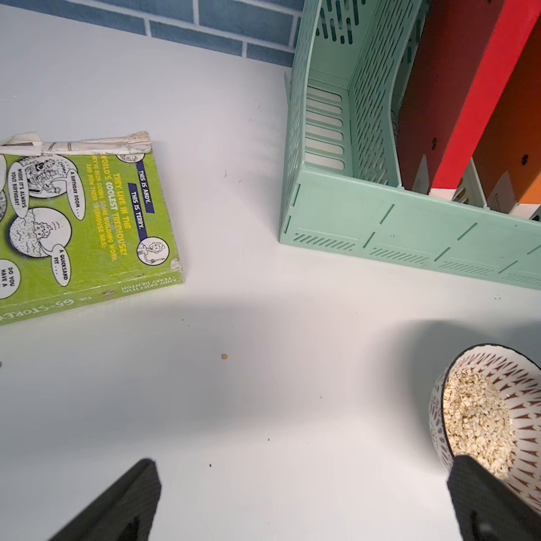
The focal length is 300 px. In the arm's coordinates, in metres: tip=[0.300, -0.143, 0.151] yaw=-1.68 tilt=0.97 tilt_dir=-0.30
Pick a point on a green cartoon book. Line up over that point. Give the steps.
Green cartoon book: at (21, 234)
Where the gripper would land: (253, 459)
Error right in the image ≈ -0.171 m
Error up in the image ≈ 0.130 m
Image right, in the arm's axes = (cos(yaw), sin(yaw)) = (cos(-1.68), sin(-1.68)) = (-0.109, -0.994)
Image up, in the arm's axes = (-sin(yaw), cos(yaw)) = (0.994, -0.109)
Move = error right · image right + error up · image up = -0.171 · (-0.109, -0.994) + 0.130 · (0.994, -0.109) = (0.148, 0.156) m
Goal = tip + move = (0.300, -0.143) + (0.148, 0.156) = (0.448, 0.013) m
Distance to move = √(0.148² + 0.156²) = 0.215 m
Lined up before the move (within 0.02 m)? 0.215 ≥ 0.02, so no
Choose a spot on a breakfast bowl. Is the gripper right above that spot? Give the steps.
Breakfast bowl: at (538, 421)
Where the gripper would land: (253, 459)
Error right in the image ≈ 0.211 m
Error up in the image ≈ 0.022 m
Image right, in the arm's axes = (cos(yaw), sin(yaw)) = (cos(-1.68), sin(-1.68)) = (-0.109, -0.994)
Image up, in the arm's axes = (-sin(yaw), cos(yaw)) = (0.994, -0.109)
Move = error right · image right + error up · image up = 0.211 · (-0.109, -0.994) + 0.022 · (0.994, -0.109) = (-0.001, -0.212) m
Goal = tip + move = (0.300, -0.143) + (-0.001, -0.212) = (0.299, -0.355) m
Distance to move = √((-0.001)² + (-0.212)²) = 0.212 m
Lined up (within 0.02 m)? 0.212 ≥ 0.02, so no
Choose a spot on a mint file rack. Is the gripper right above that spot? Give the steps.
Mint file rack: at (419, 234)
Where the gripper would land: (253, 459)
Error right in the image ≈ 0.131 m
Error up in the image ≈ 0.168 m
Image right, in the arm's axes = (cos(yaw), sin(yaw)) = (cos(-1.68), sin(-1.68)) = (-0.109, -0.994)
Image up, in the arm's axes = (-sin(yaw), cos(yaw)) = (0.994, -0.109)
Move = error right · image right + error up · image up = 0.131 · (-0.109, -0.994) + 0.168 · (0.994, -0.109) = (0.153, -0.149) m
Goal = tip + move = (0.300, -0.143) + (0.153, -0.149) = (0.453, -0.292) m
Distance to move = √(0.153² + (-0.149)²) = 0.214 m
Lined up (within 0.02 m)? 0.214 ≥ 0.02, so no
